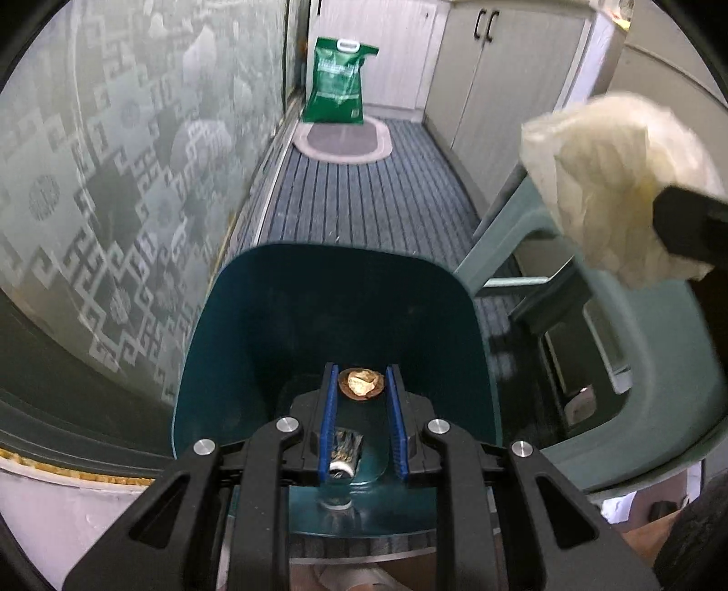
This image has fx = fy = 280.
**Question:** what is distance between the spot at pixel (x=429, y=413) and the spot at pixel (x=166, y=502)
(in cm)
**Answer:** ~8.7 centimeters

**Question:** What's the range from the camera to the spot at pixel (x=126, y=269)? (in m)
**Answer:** About 0.173 meters.

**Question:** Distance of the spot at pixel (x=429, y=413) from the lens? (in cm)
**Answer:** Roughly 8.9 centimeters.

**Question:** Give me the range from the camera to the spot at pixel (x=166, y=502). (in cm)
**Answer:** It's roughly 4.3 centimeters from the lens.

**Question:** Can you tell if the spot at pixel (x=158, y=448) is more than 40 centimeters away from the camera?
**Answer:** No.

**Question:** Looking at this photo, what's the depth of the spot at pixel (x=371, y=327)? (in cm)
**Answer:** About 32.9 centimeters.

